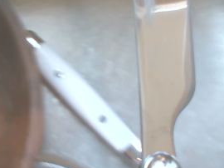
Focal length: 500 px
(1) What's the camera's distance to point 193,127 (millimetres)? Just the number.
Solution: 275
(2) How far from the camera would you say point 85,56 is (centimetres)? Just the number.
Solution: 27.8
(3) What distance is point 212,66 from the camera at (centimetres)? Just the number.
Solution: 28.1
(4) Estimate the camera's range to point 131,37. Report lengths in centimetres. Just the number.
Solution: 28.1
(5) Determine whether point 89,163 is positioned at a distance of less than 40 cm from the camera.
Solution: Yes
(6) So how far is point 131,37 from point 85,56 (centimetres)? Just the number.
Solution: 2.7
